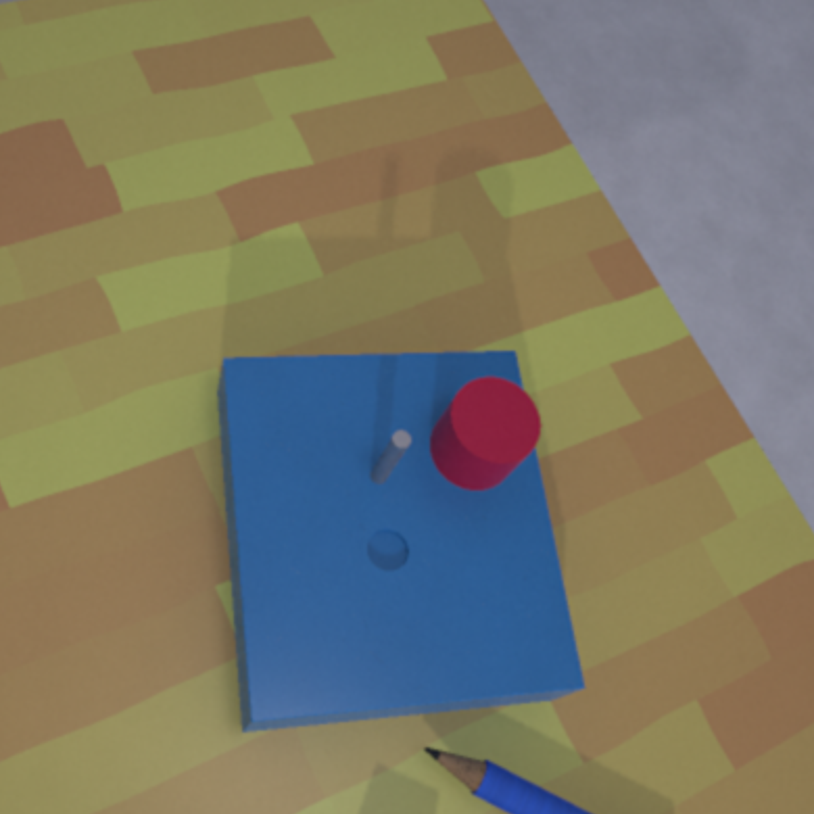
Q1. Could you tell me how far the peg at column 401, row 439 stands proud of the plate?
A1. 5.0 cm.

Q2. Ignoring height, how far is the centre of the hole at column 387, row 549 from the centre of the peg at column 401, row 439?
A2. 3.8 cm.

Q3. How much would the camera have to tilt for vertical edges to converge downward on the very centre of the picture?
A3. 28 deg.

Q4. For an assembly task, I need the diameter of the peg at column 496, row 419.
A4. 4.5 cm.

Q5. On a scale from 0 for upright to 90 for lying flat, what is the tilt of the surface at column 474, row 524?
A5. 90 deg.

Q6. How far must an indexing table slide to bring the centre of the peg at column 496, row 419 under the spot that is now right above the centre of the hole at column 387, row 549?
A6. 7.2 cm.

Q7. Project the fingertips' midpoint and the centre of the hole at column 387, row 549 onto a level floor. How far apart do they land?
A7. 13.8 cm.

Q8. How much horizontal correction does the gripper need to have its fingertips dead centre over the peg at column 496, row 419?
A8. 20.7 cm.

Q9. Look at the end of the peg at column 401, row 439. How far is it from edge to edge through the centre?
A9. 0.9 cm.

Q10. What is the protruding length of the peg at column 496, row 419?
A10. 4.0 cm.

